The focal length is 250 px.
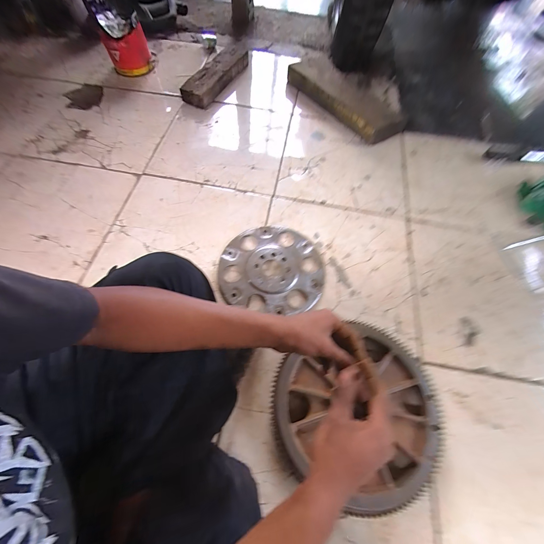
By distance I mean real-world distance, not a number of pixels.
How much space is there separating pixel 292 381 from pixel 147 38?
151.9 centimetres

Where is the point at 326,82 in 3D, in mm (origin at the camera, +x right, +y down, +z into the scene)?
(192, -671, 901)

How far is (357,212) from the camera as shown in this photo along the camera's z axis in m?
0.75

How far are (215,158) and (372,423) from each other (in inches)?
31.89

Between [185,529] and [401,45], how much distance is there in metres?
1.77

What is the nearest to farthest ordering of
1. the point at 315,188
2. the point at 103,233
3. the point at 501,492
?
the point at 501,492 → the point at 103,233 → the point at 315,188

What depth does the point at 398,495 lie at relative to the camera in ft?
1.39

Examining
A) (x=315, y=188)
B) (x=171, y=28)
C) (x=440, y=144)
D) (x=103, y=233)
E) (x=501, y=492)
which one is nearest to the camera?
(x=501, y=492)

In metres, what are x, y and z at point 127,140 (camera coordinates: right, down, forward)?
(-0.469, -0.428, 0.822)

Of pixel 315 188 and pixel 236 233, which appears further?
pixel 315 188

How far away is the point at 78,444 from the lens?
0.36 m

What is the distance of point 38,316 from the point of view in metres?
0.25

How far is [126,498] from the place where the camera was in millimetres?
352

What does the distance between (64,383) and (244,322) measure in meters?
0.28

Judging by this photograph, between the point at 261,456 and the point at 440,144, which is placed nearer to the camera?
the point at 261,456

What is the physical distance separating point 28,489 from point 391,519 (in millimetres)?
537

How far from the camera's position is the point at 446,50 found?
1179 millimetres

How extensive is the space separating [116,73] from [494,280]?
4.759ft

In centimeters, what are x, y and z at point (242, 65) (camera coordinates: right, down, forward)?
(-12.3, -85.2, 104.7)

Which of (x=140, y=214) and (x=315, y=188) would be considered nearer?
(x=140, y=214)

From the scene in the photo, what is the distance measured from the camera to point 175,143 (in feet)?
2.77

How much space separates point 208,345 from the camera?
35.2 cm

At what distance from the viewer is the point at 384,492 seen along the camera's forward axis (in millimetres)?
423
